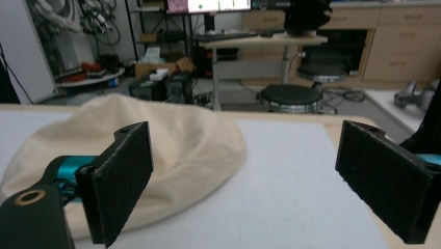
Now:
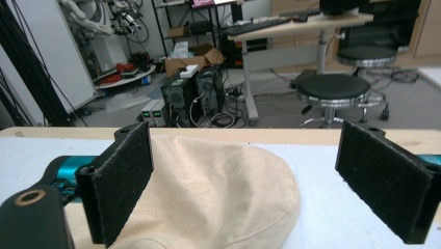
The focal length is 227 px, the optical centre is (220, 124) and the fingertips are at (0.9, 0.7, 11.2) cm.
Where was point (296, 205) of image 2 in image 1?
[241, 152]
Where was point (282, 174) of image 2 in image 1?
[232, 130]
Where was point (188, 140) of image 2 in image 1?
[153, 104]
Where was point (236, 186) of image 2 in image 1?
[191, 134]
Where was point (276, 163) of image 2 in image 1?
[228, 122]
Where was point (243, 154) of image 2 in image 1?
[201, 112]
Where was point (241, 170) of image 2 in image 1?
[197, 123]
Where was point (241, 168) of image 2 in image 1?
[197, 121]
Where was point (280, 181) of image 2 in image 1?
[229, 133]
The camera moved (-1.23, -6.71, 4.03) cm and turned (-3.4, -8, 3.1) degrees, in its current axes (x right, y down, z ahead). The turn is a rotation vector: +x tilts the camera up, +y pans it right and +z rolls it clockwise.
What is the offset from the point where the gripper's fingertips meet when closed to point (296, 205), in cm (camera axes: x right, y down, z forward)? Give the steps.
In image 1: (241, 152)
Lens distortion: small
Without the rotation = (241, 152) rotated by (3.4, 8, -3.1) degrees = (275, 137)
Parallax in y = 137 - 205 = -68 px
Pixels from centre = 137 - 124 = 13 px
Depth = (focal length * move down - pixels from centre * move ahead) / parallax = (227 * (-6.71) - 13 * 4.03) / (-68) = (-1523.17 - 52.39) / (-68) = -1575.56 / (-68) = 23.2 cm
Right of the camera: about 7.8 cm
Down from the camera: about 8.4 cm
From the fingertips = (right, down, depth) - fingertips = (7.8, 8.4, 23.2) - (0.9, 0.7, 11.2) = (6.9, 7.7, 12.0) cm
Would closing now pinch that exact spot? no
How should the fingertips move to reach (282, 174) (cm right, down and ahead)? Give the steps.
In image 1: (232, 130)
Lens distortion: small
Without the rotation = (232, 130) rotated by (3.4, 8, -3.1) degrees = (264, 115)
Parallax in y = 115 - 174 = -59 px
Pixels from centre = 115 - 124 = -9 px
Depth = (focal length * move down - pixels from centre * move ahead) / parallax = (227 * (-6.71) - (-9) * 4.03) / (-59) = (-1523.17 - (-36.27)) / (-59) = -1486.9 / (-59) = 25.2 cm
Right of the camera = (x - centre x) * depth / focal length = (282 - 220) * 25.2 / 227 = 6.9 cm
Down from the camera = (y - centre y) * depth / focal length = (174 - 124) * 25.2 / 227 = 5.6 cm
From the fingertips = (right, down, depth) - fingertips = (6.9, 5.6, 25.2) - (0.9, 0.7, 11.2) = (6.0, 4.9, 14.0) cm
Would closing now pinch that exact spot? no
